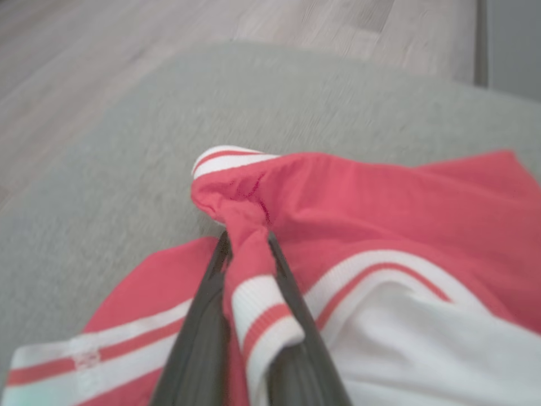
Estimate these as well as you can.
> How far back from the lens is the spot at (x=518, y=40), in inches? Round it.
approximately 20in
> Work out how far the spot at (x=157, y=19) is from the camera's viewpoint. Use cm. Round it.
approximately 102cm
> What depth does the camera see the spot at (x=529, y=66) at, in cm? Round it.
approximately 45cm
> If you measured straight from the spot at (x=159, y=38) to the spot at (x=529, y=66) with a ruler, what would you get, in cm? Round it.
approximately 100cm
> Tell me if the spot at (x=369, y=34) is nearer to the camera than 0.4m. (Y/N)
N
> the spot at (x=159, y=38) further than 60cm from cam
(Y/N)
Y
